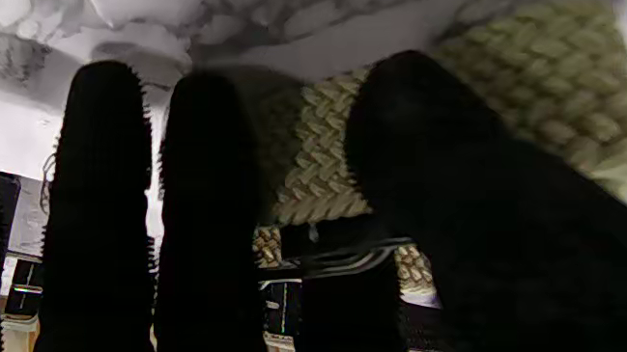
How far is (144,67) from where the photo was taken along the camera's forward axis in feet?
0.376

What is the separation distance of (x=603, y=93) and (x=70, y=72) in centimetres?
10.4

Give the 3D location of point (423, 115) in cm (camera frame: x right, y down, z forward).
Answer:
(1.5, -0.9, 8.2)

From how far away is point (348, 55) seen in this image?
0.377 feet

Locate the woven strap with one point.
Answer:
(540,79)

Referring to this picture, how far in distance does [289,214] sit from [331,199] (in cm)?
1.0

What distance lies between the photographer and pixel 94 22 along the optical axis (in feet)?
0.323

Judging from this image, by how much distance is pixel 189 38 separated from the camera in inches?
4.15

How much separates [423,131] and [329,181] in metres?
0.033

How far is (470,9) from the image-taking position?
10.2 centimetres

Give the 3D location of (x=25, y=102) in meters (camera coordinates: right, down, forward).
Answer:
(-0.076, -0.019, 0.127)

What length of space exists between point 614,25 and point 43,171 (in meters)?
0.161

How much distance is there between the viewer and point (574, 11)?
0.099 m

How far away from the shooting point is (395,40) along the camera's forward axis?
111 mm

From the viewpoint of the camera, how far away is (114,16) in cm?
9.7
